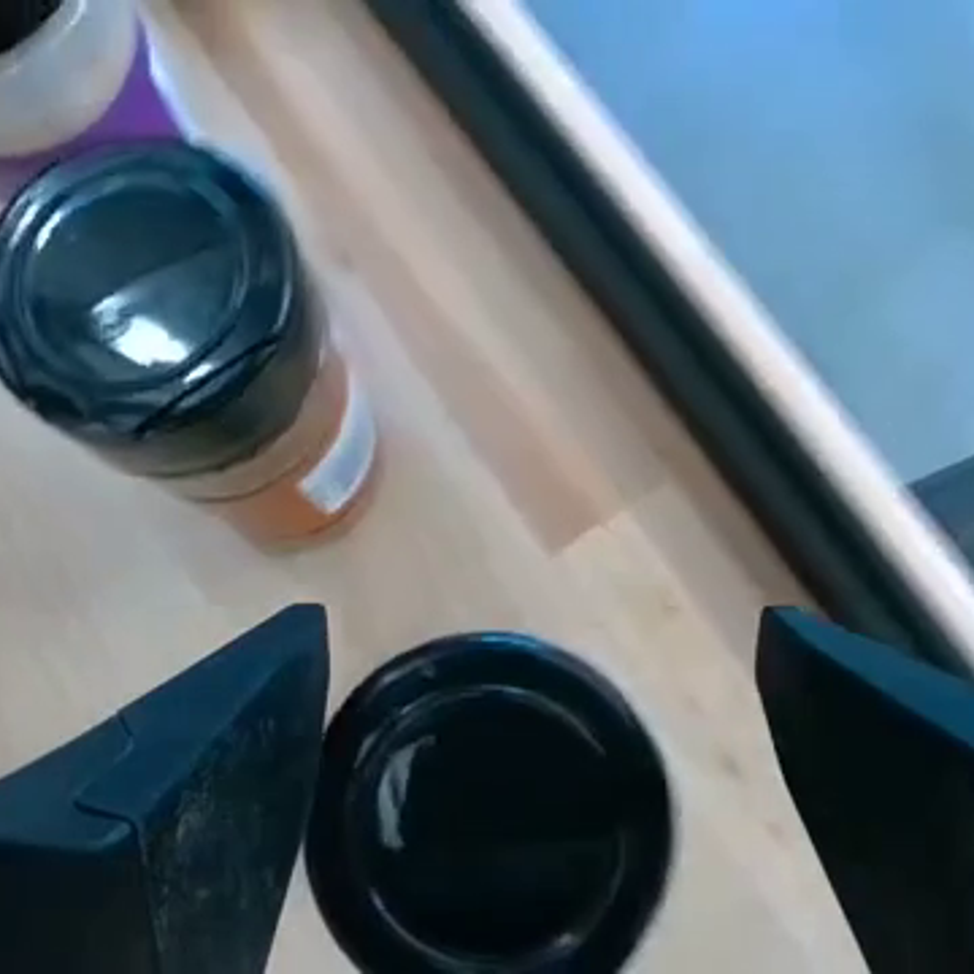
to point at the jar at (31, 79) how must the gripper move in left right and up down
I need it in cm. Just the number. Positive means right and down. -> -8.3, -6.9
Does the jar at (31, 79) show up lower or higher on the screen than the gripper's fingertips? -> higher
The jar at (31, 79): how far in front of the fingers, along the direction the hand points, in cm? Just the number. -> 6.4
